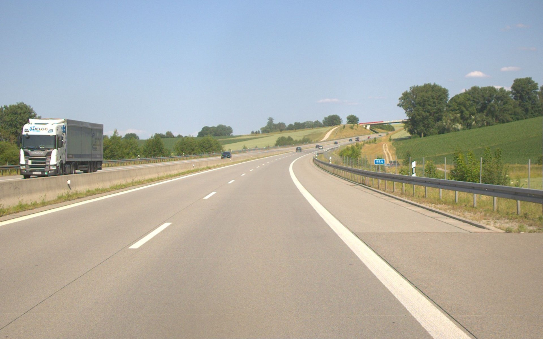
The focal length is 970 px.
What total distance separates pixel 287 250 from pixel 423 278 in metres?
3.80

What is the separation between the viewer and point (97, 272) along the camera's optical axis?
41.9ft

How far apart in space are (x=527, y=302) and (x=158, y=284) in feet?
14.0

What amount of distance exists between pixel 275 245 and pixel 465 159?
41570mm

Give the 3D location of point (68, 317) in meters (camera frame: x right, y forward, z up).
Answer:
(-1.91, 9.17, -1.43)

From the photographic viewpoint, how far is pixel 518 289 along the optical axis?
11315 millimetres

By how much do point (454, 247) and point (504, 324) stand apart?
7.63m

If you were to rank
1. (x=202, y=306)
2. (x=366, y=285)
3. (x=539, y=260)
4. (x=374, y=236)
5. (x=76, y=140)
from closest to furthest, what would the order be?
(x=202, y=306)
(x=366, y=285)
(x=539, y=260)
(x=374, y=236)
(x=76, y=140)

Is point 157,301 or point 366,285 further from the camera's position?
point 366,285

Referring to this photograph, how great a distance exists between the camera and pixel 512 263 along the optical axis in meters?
14.0

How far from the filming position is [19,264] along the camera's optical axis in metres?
13.5

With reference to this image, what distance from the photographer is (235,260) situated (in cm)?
1429

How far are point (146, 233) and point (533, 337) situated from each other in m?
11.4

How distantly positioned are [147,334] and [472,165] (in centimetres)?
4723

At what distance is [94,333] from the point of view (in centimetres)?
835

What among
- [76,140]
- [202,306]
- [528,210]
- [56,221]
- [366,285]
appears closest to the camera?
[202,306]

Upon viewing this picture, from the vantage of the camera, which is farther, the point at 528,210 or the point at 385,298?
the point at 528,210

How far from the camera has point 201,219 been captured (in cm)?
2314

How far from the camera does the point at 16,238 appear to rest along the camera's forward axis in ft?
58.3

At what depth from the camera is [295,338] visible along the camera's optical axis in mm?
8249

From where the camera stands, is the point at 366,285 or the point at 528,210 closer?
the point at 366,285

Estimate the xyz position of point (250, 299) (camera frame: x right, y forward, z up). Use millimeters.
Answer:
(-210, 10332, -1414)

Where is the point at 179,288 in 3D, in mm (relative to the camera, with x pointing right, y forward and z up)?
(-1040, 11197, -1403)
